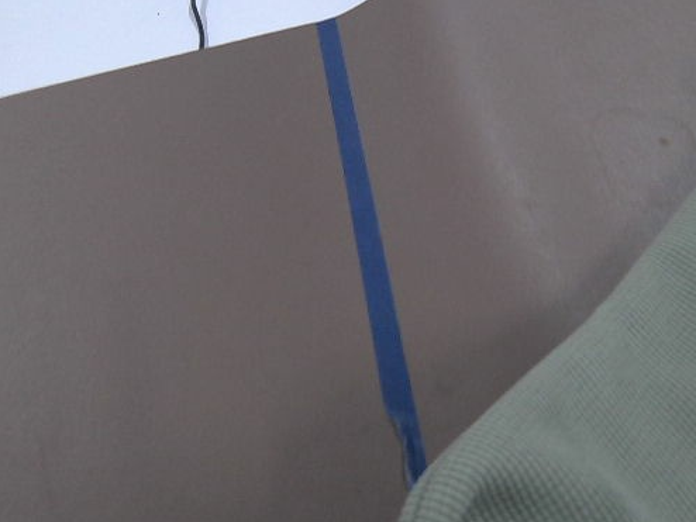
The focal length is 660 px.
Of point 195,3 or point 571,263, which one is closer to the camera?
point 571,263

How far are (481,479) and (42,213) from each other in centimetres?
22.6

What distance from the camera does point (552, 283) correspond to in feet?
0.77

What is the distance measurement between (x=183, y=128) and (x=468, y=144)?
13.2cm

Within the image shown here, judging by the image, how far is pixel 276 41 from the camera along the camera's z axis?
0.32 m

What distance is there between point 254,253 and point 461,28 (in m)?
0.15

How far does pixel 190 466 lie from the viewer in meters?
0.23

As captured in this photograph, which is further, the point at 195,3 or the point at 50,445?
the point at 195,3

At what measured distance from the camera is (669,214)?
0.784ft

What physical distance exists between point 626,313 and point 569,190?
60 mm

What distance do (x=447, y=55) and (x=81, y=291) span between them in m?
0.19

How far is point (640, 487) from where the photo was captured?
0.18m

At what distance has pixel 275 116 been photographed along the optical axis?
0.981 feet

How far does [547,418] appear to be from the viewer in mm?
184

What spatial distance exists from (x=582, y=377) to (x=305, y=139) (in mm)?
156

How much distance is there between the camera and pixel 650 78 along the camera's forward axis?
272 mm

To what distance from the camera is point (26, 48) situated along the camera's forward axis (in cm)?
52.6

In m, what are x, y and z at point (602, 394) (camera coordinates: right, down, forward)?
(0.076, 0.040, 0.194)

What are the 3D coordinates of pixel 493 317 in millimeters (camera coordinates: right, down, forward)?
(52, 20, 231)

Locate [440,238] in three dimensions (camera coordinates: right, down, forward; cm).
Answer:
(3.5, -0.9, 25.1)

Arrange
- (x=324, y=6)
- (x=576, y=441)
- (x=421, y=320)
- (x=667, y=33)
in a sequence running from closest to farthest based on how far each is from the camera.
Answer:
(x=576, y=441), (x=421, y=320), (x=667, y=33), (x=324, y=6)

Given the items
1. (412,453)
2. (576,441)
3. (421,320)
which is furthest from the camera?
(421,320)

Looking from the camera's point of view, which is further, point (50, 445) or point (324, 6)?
point (324, 6)
